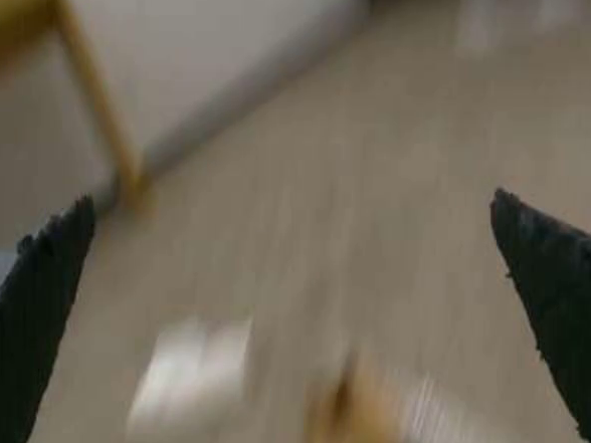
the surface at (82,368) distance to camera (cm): 120
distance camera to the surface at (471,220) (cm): 103
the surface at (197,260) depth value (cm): 142
